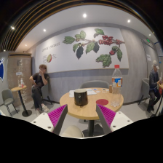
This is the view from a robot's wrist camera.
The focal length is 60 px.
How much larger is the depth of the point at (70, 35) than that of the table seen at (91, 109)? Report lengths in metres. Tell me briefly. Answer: Around 1.05 m deeper.
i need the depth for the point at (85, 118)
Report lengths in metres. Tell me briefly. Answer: Approximately 0.29 m.
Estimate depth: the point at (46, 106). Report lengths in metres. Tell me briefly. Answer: 1.29 m.
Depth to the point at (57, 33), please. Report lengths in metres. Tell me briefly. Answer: Around 1.46 m.
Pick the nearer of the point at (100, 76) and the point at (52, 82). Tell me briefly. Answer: the point at (100, 76)
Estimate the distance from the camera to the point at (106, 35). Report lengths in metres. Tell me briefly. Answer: About 1.19 m from the camera.
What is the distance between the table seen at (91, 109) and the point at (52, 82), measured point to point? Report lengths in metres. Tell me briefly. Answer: About 1.80 m, straight-line.
